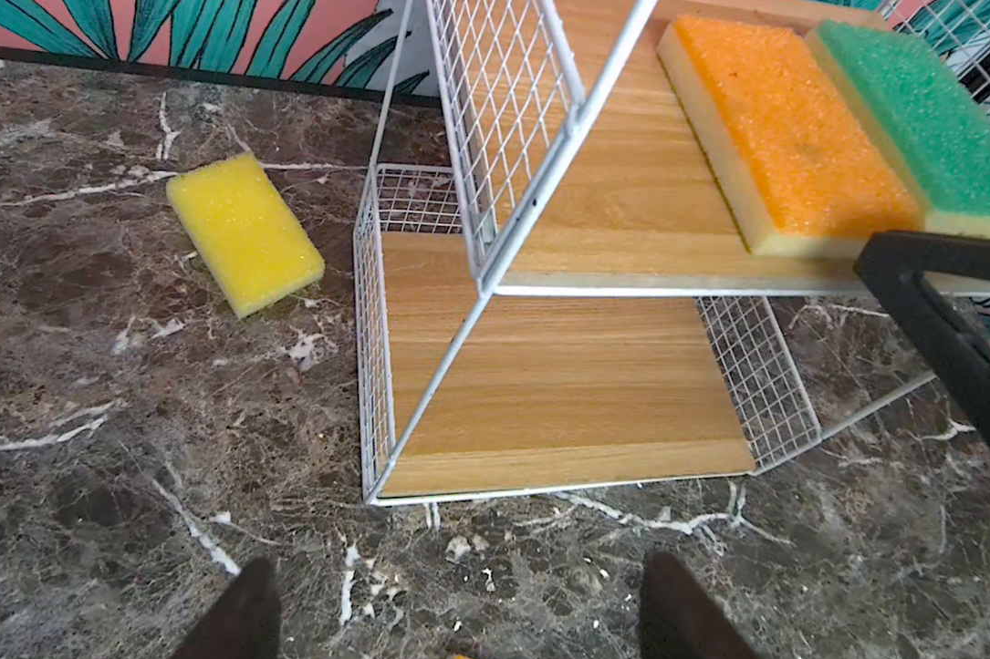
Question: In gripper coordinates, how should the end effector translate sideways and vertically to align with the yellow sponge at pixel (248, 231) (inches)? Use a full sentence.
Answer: To line the gripper up with the yellow sponge at pixel (248, 231) in its own frame, it should move 6.0in to the left and 4.4in down.

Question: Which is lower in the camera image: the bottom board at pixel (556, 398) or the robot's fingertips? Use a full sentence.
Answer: The robot's fingertips are lower in the camera image.

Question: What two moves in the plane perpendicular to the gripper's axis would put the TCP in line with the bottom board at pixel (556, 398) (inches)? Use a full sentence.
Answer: In the gripper's frame, pointing the fingers straight at the bottom board at pixel (556, 398) calls for a shift of 2.9in to the right and 8.5in down.

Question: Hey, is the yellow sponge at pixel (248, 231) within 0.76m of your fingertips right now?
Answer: yes

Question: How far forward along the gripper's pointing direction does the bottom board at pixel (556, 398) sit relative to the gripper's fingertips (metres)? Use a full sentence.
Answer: Only counting the approach direction, the bottom board at pixel (556, 398) is forward of the fingertip plane by 0.293m.

